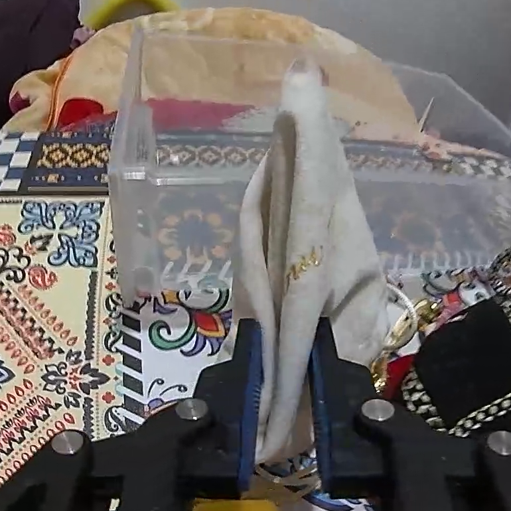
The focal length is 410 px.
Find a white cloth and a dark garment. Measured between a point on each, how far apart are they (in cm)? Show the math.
White cloth: pixel (310, 256), depth ~ 11.1 cm
Dark garment: pixel (22, 31), depth ~ 60.6 cm
Offset across the image ~ 65.6 cm
Depth offset = 60.6 - 11.1 = 49.5 cm
Distance = sqrt(offset across the image**2 + depth offset**2) = sqrt(65.6**2 + 49.5**2) = 82.2 cm
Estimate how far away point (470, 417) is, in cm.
12.0
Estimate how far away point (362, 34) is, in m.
1.633
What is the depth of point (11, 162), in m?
0.230
